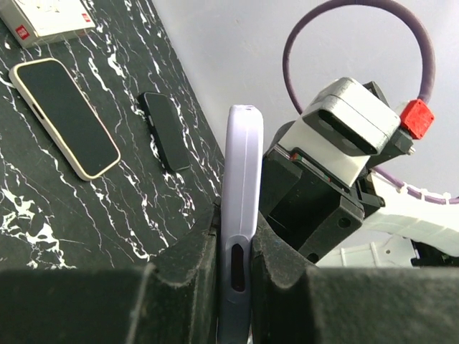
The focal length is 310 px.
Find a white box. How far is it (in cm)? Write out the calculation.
Location: (42, 21)
Edge pixels: (5, 24), (94, 24)
Size in pixels = 94 - 5 = 89 px
True size ≈ 11.0 cm
Depth = focal length · true size / size in pixels = 310 · 11.0 / 89 = 38.3 cm
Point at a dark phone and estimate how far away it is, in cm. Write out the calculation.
Location: (165, 125)
Edge pixels: (151, 92), (181, 169)
Size in pixels = √((181 - 151)² + (169 - 92)²) = 83 px
True size ≈ 14.9 cm
Depth = focal length · true size / size in pixels = 310 · 14.9 / 83 = 55.7 cm
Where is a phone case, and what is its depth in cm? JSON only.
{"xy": [13, 74], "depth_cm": 33.2}
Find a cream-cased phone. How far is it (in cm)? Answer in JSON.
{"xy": [44, 84], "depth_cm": 36.2}
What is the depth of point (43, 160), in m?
0.344
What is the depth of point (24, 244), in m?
0.299
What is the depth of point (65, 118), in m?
0.373
